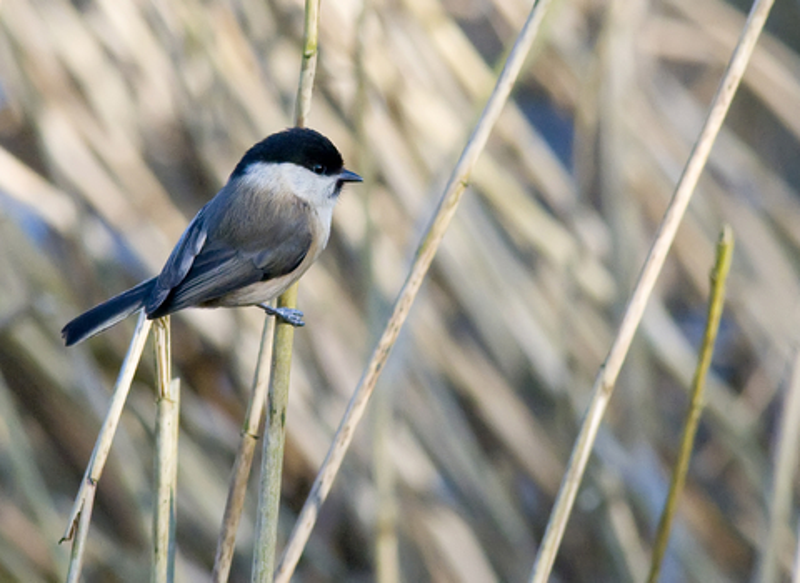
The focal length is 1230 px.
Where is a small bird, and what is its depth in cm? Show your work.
Position in the image: (242, 235)
Edges: (69, 345), (342, 162)
Size in pixels = sqrt((342 - 69)^2 + (345 - 162)^2) = 329 px
Physical size: about 10.9 cm
Distance from the camera = focal length * physical size / size in pixels = 1230 * 10.9 / 329 = 40.8 cm
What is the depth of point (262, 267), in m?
0.407
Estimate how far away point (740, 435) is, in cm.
50.8
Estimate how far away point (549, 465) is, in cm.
51.7
